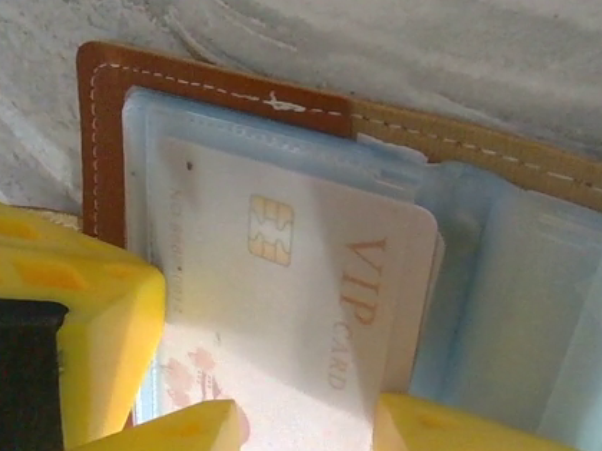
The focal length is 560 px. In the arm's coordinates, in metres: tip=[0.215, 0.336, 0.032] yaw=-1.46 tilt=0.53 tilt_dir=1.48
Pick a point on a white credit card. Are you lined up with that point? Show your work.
White credit card: at (300, 282)
Going straight down, the gripper lands at: (327, 398)
Offset right in the image ≈ -0.005 m
Offset up in the image ≈ 0.022 m
Image right, in the arm's axes = (cos(yaw), sin(yaw)) = (cos(-1.46), sin(-1.46)) = (0.111, -0.994)
Image up, in the arm's axes = (-sin(yaw), cos(yaw)) = (0.994, 0.111)
Move = offset right · image right + offset up · image up = -0.005 · (0.111, -0.994) + 0.022 · (0.994, 0.111) = (0.021, 0.007) m
New position = tip + move = (0.215, 0.336) + (0.021, 0.007) = (0.236, 0.343) m
Length of the move = √(0.021² + 0.007²) = 0.022 m
Lined up (within 0.02 m)? 0.022 ≥ 0.02, so no
